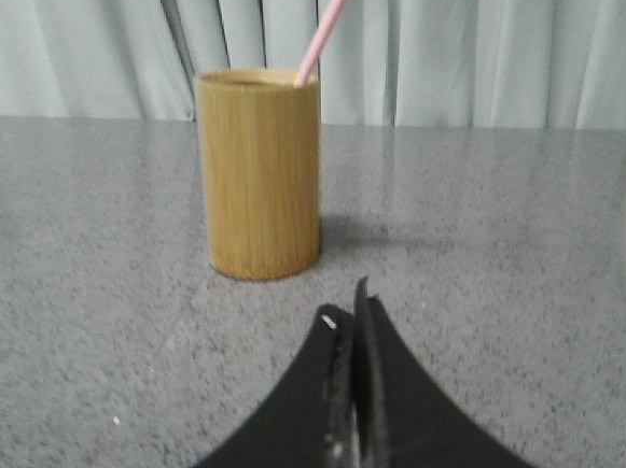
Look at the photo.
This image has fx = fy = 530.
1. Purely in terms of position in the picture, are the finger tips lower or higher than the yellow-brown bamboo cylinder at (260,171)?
lower
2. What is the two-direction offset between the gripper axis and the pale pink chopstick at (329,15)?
1.2 cm left, 6.1 cm up
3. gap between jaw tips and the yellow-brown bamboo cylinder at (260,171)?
22.9 cm
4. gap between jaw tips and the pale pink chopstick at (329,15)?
24.9 cm
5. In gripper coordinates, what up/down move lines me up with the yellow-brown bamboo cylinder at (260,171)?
3.1 cm down
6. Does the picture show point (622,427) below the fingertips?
yes
